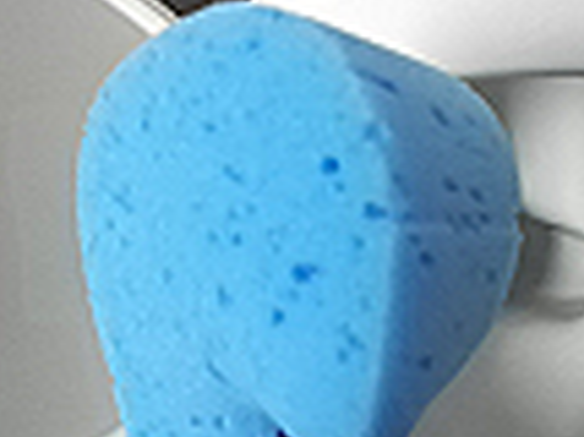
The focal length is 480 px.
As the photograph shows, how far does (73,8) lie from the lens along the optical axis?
0.907 ft

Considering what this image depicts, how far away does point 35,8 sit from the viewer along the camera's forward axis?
26.8 cm

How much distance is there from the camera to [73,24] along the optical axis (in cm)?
27.9

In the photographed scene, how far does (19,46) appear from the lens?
27.0 cm

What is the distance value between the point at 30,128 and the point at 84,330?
0.461 feet

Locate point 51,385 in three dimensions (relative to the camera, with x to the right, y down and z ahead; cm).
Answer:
(-16.5, 11.5, 30.9)

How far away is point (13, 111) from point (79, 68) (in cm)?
4.8

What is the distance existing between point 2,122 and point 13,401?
18.3 cm

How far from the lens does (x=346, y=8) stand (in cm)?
23.0

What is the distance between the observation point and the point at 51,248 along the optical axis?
301mm

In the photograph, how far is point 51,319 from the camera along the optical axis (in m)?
0.31

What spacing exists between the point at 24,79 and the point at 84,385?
20.8cm

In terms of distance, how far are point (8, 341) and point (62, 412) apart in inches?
2.46

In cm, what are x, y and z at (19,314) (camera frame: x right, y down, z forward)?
(-18.2, 6.4, 29.9)

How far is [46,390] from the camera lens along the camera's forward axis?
30.8 centimetres

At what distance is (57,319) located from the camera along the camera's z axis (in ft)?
1.02

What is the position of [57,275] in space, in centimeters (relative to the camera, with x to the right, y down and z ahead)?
(-15.9, 3.9, 30.6)
